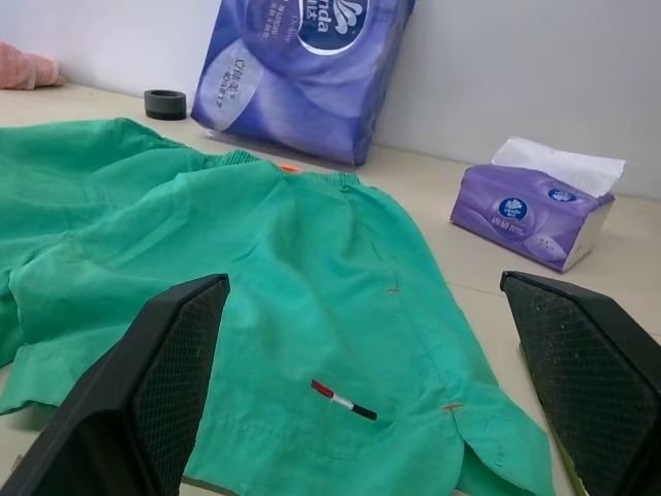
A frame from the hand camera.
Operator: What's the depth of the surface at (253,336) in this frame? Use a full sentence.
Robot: From where the picture was taken, the surface at (253,336) is about 0.199 m away.
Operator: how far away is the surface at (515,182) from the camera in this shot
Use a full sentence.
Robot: The surface at (515,182) lies at roughly 0.386 m from the camera.
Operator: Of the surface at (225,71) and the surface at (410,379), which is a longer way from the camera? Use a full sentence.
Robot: From the camera's viewpoint, the farther of the surface at (225,71) and the surface at (410,379) is the surface at (225,71).
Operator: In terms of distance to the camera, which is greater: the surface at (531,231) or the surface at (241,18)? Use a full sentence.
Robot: Of the two, the surface at (531,231) and the surface at (241,18), the farther is the surface at (241,18).
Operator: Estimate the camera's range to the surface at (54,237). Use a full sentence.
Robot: The camera sees the surface at (54,237) at a depth of 0.267 m.
